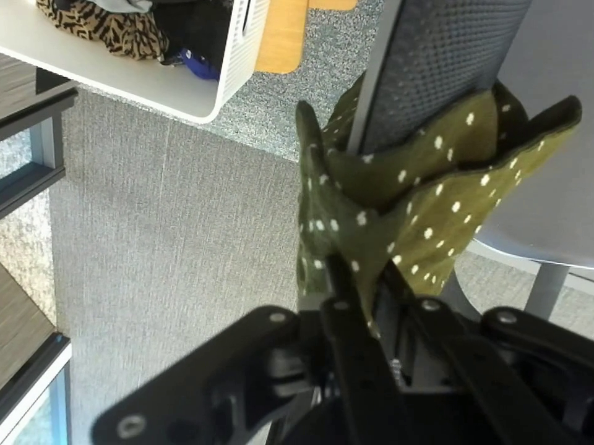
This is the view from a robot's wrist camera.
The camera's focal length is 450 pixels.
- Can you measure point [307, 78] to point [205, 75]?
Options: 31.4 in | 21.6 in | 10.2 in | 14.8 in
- 31.4 in
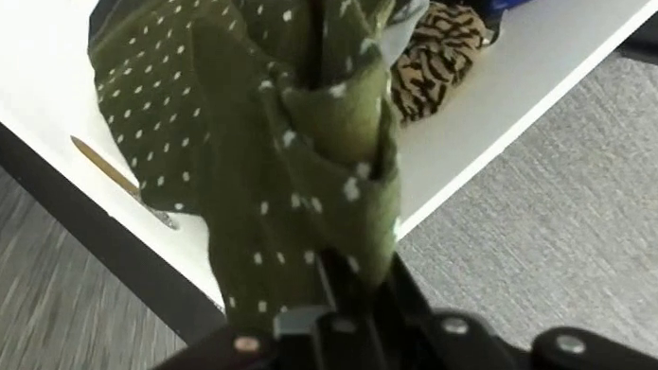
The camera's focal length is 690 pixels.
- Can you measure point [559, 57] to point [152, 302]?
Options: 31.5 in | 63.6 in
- 31.5 in
